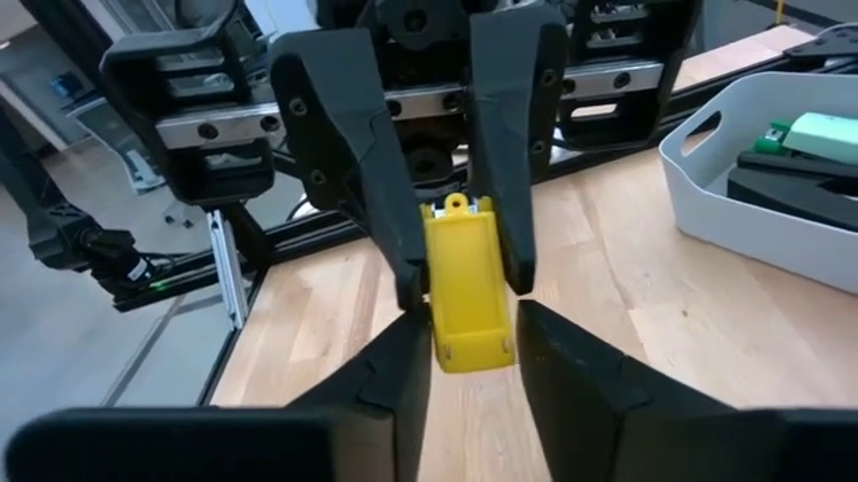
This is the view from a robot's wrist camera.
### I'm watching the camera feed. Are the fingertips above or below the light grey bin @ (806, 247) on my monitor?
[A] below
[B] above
[A] below

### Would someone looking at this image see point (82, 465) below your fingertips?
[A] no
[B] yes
[B] yes

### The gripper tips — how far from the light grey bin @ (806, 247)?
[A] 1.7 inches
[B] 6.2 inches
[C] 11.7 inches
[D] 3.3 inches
[C] 11.7 inches

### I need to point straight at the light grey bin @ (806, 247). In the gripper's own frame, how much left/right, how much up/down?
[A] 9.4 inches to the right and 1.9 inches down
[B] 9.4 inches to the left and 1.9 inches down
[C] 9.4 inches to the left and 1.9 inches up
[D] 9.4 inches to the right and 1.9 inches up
[A] 9.4 inches to the right and 1.9 inches down

